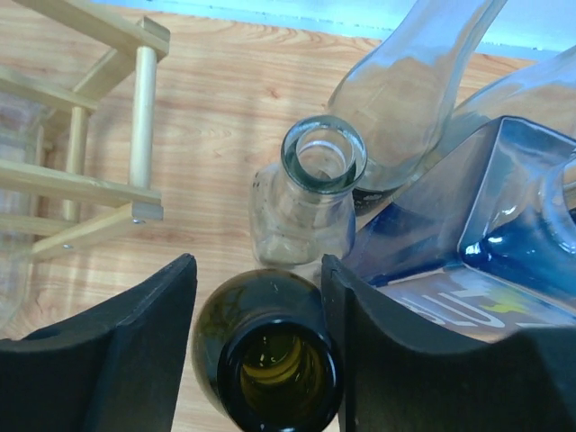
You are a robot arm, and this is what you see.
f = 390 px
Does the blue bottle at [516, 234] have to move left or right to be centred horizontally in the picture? left
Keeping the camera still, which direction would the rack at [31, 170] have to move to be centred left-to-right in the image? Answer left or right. right
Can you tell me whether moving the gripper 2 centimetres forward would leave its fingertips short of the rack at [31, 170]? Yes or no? Yes.
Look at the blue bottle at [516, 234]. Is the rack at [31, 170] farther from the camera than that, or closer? farther
